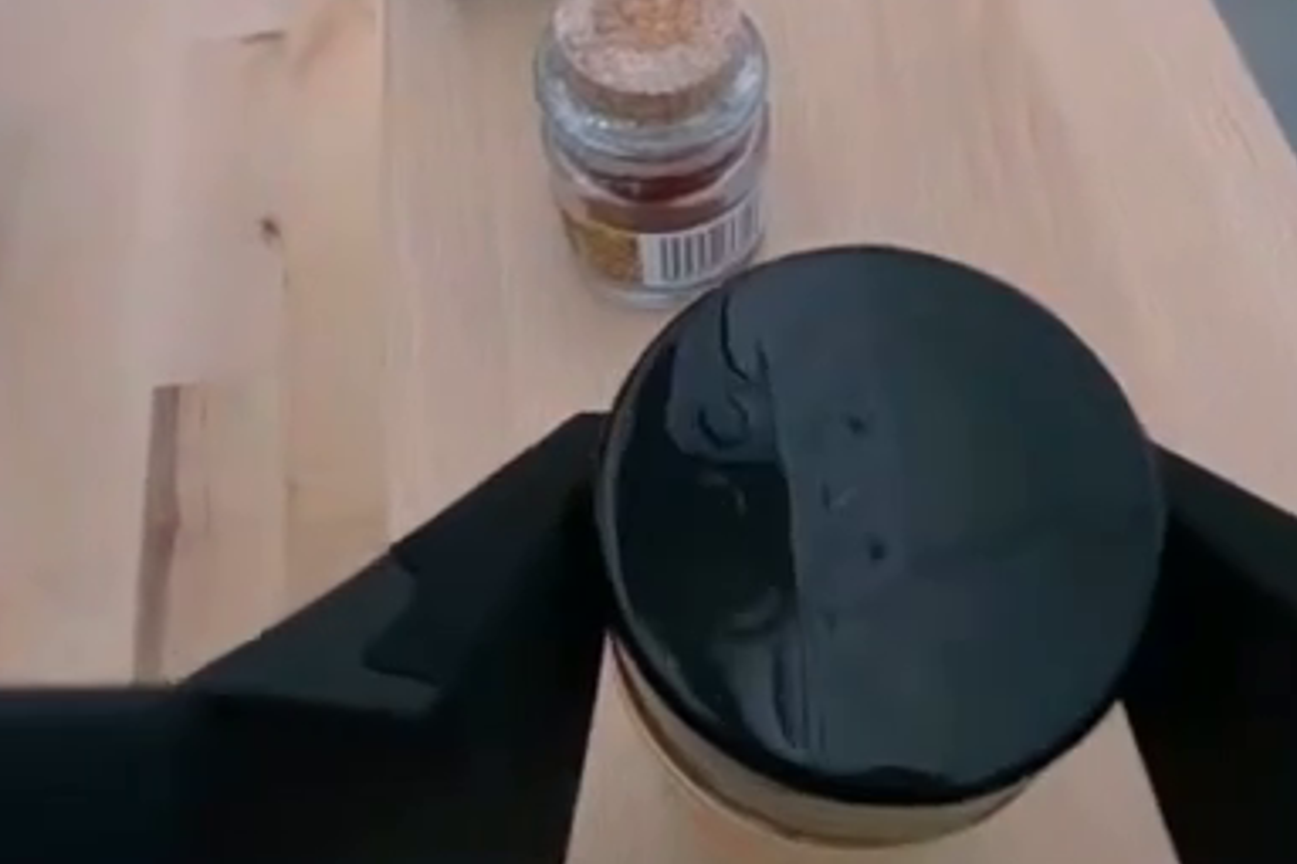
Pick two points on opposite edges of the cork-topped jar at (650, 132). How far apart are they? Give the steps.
Actual size: about 3.7 cm
Opposite edges: (546, 132), (767, 132)
Apparent size = 767 - 546 = 221 px
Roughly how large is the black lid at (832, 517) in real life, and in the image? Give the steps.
Actual size: about 4.3 cm
Opposite edges: (600, 471), (1151, 581)
Apparent size = sqrt((1151 - 600)^2 + (581 - 471)^2) = 562 px
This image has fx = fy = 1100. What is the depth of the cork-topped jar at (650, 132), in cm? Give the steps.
Depth = focal length * actual size / apparent size = 1100 * 3.7 / 221 = 18.4 cm
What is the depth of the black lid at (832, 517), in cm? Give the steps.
Depth = focal length * actual size / apparent size = 1100 * 4.3 / 562 = 8.4 cm
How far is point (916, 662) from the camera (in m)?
0.079
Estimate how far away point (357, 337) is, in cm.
38.1
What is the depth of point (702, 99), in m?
0.175
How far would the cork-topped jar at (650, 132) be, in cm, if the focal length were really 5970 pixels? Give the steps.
Depth = focal length * actual size / apparent size = 5970 * 3.7 / 221 = 100.0 cm
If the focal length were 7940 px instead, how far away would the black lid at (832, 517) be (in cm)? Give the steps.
Depth = focal length * actual size / apparent size = 7940 * 4.3 / 562 = 60.8 cm
